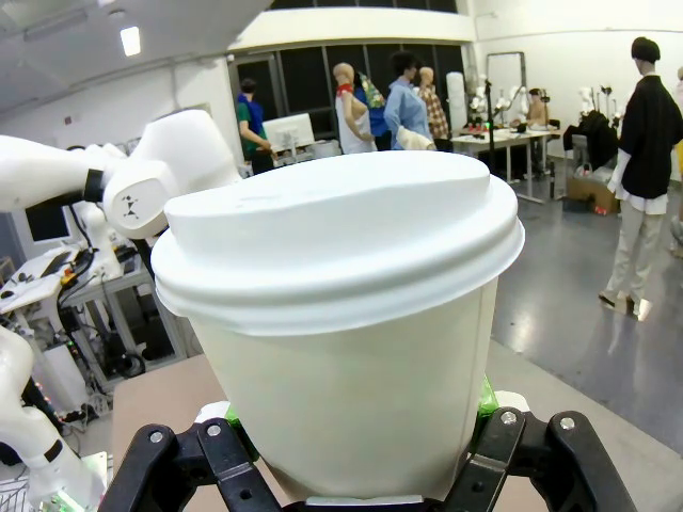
proximity winner the spot at pixel x=632, y=296 vs the spot at pixel x=177, y=46 ... spot at pixel x=632, y=296
proximity winner the spot at pixel x=79, y=269 vs the spot at pixel x=601, y=140 ... spot at pixel x=79, y=269
proximity winner the spot at pixel x=668, y=262 vs the spot at pixel x=149, y=182 ... spot at pixel x=149, y=182
depth of the spot at pixel x=112, y=332 (meters) ... 2.3
direct distance the spot at pixel x=668, y=262–the spot at pixel x=79, y=269 (meters) ... 4.5
